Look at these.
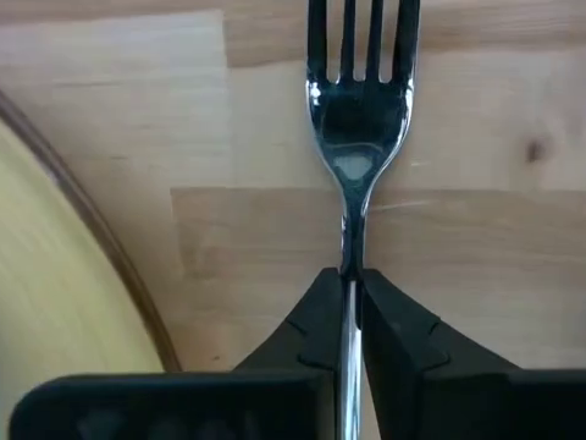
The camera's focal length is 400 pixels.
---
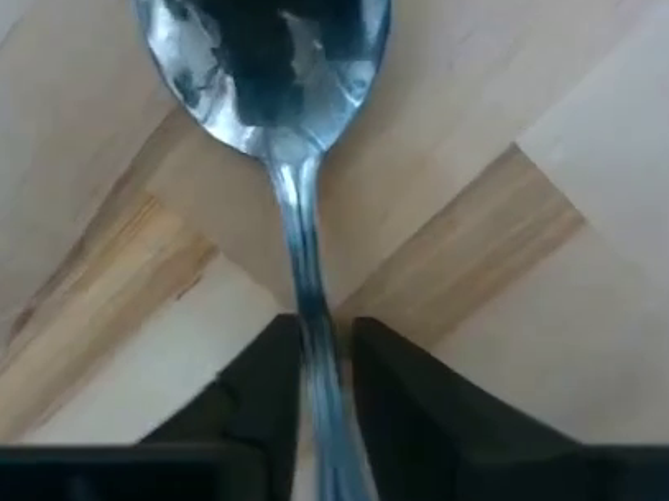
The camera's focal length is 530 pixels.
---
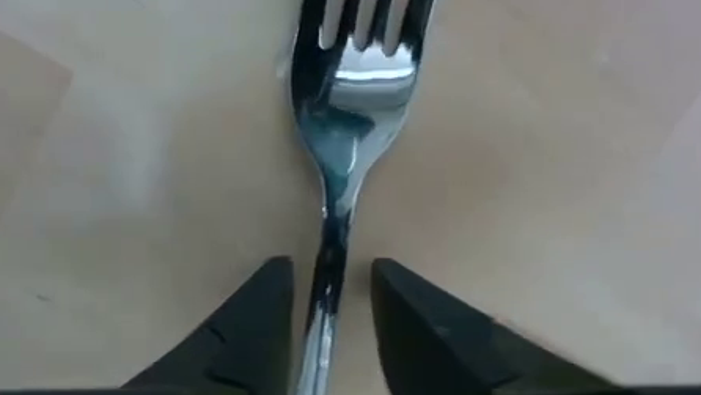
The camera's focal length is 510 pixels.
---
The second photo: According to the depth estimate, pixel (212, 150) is 94 mm from the camera.
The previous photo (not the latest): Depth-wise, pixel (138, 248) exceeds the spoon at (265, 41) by 22 mm.
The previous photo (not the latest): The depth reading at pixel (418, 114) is 91 mm.
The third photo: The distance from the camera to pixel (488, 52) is 114 mm.
